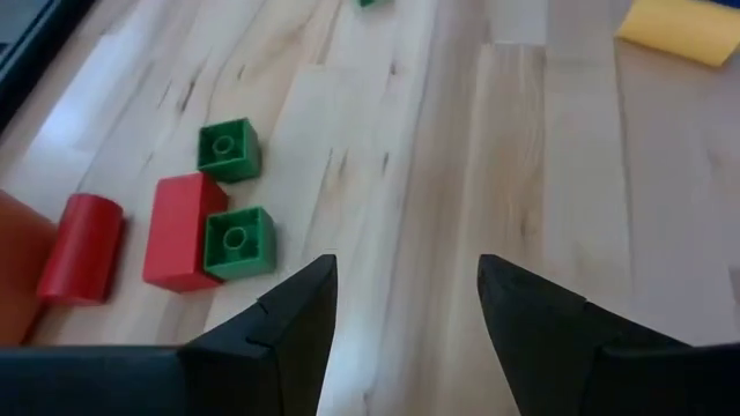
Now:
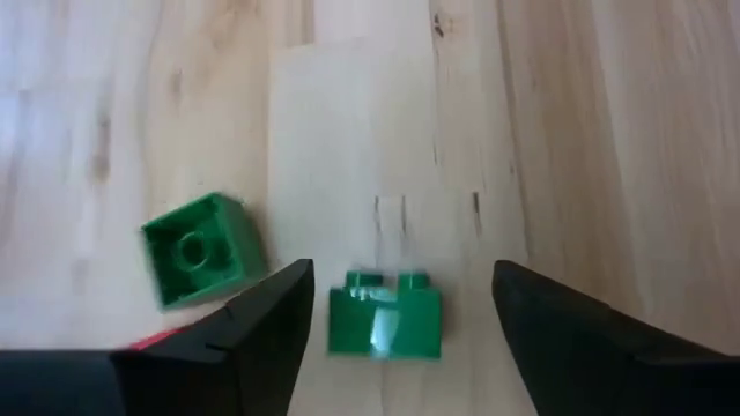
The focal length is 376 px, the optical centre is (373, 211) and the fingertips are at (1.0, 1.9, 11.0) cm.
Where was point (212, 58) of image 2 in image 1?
[264, 62]
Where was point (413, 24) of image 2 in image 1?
[381, 65]
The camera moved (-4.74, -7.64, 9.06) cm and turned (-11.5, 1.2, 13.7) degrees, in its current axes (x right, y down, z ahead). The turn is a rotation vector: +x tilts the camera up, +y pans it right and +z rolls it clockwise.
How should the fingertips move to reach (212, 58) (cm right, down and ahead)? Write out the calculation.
Same point in image 1: (264, 62)
Lens distortion: small
With the camera's turn undone = (264, 62) rotated by (11.5, -1.2, -13.7) degrees = (198, 1)
Parallax in y = 1 − 58 = -57 px
Pixels from centre = 1 − 211 = -210 px
Depth = (focal length × move down − pixels from centre × move ahead) / parallax = (376 × (-7.64) − (-210) × 9.06) / (-57) = (-2872.64 − (-1902.6)) / (-57) = -970.04 / (-57) = 17.0 cm
Right of the camera = (x − centre x) × depth / focal length = (212 − 373) × 17.0 / 376 = -7.3 cm
Down from the camera = (y − centre y) × depth / focal length = (58 − 211) × 17.0 / 376 = -6.9 cm
Offset = (right, down, depth) − fingertips = (-7.3, -6.9, 17.0) − (1.0, 1.9, 11.0) = (-8.3, -8.8, 6.0) cm
Between the fingers? no
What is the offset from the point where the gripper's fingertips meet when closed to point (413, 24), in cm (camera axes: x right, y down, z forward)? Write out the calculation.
Same point in image 1: (381, 65)
Lens distortion: small
With the camera's turn undone = (381, 65) rotated by (11.5, -1.2, -13.7) degrees = (325, -26)
Parallax in x = 325 − 413 = -88 px
Pixels from centre = 325 − 373 = -48 px
Depth = (focal length × move right − pixels from centre × move ahead) / parallax = (376 × (-4.74) − (-48) × 9.06) / (-88) = (-1782.24 − (-434.88)) / (-88) = -1347.36 / (-88) = 15.3 cm
Right of the camera = (x − centre x) × depth / focal length = (413 − 373) × 15.3 / 376 = 1.6 cm
Down from the camera = (y − centre y) × depth / focal length = (24 − 211) × 15.3 / 376 = -7.6 cm
Offset = (right, down, depth) − fingertips = (1.6, -7.6, 15.3) − (1.0, 1.9, 11.0) = (0.6, -9.5, 4.3) cm
Between the fingers? no
